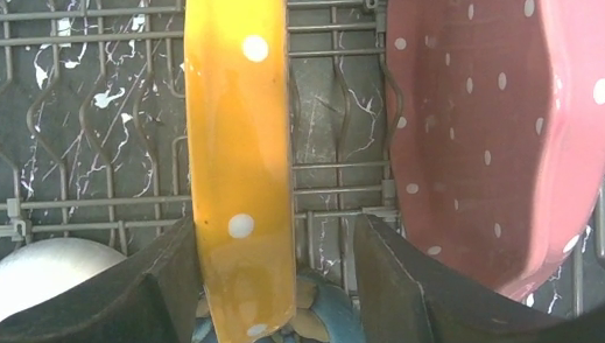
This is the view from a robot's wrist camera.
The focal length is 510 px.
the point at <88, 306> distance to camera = 8.0 cm.
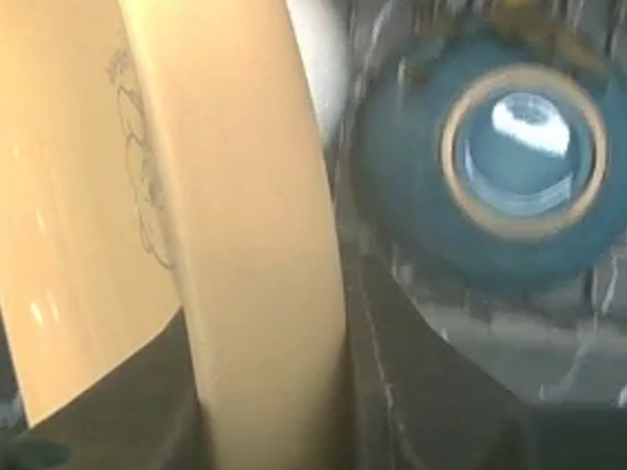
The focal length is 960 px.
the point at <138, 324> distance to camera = 21.5 cm.
